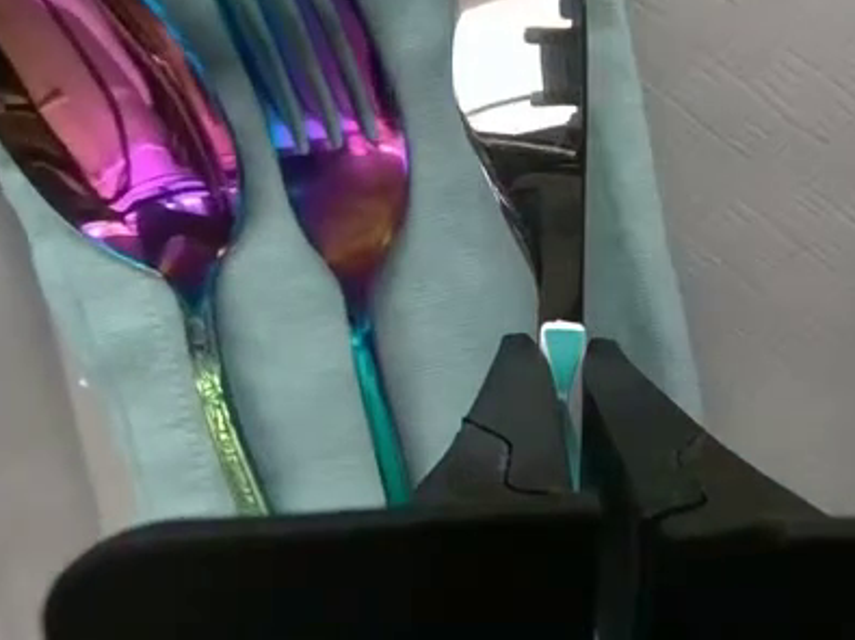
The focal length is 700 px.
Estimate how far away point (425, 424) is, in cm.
13.8
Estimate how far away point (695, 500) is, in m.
0.06
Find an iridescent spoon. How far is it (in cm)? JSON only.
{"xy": [76, 68], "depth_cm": 11.4}
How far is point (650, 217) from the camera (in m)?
0.12
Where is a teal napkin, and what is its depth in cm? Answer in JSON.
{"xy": [457, 297], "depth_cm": 13.2}
